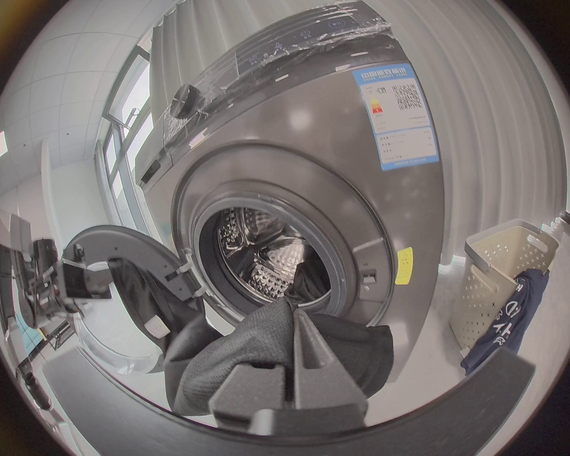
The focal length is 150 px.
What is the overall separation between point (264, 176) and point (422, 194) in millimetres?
185

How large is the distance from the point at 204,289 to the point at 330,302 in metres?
0.32

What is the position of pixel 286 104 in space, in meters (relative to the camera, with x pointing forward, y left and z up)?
(0.140, 0.000, 0.133)

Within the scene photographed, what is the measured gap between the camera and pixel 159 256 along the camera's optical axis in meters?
0.28

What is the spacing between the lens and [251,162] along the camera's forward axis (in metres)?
0.19

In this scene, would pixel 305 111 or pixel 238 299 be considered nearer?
pixel 305 111

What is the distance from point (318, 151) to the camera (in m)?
0.15

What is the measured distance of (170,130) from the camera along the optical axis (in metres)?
0.20

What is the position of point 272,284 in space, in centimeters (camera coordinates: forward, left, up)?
(56.2, 4.9, -21.4)

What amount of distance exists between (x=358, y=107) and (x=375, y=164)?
2.36 inches

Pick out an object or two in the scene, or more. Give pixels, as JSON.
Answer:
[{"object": "navy garment", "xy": [514, 318]}]

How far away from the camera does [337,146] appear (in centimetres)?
14.2

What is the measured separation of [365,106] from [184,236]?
1.292ft

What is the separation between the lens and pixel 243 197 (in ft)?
0.69

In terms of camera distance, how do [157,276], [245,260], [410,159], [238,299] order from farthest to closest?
[245,260] > [238,299] > [157,276] > [410,159]

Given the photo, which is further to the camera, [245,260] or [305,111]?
[245,260]

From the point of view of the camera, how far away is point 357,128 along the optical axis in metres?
0.13

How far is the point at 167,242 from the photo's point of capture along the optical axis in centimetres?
35.0
